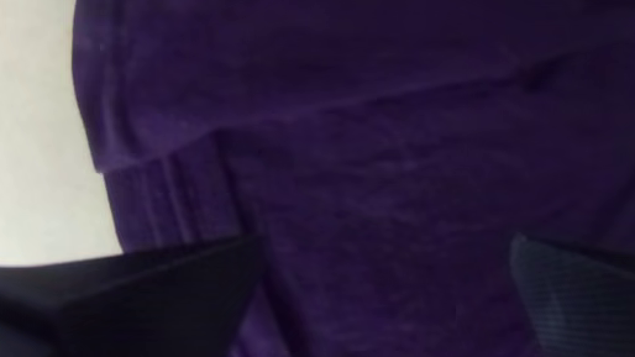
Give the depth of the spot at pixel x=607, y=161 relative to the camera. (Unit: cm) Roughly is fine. The camera is 23 centimetres from the spot at pixel x=607, y=161.
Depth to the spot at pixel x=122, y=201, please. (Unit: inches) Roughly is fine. Looks like 7 inches.
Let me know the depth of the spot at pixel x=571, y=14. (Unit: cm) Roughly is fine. 21 centimetres.
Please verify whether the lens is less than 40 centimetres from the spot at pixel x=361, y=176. yes
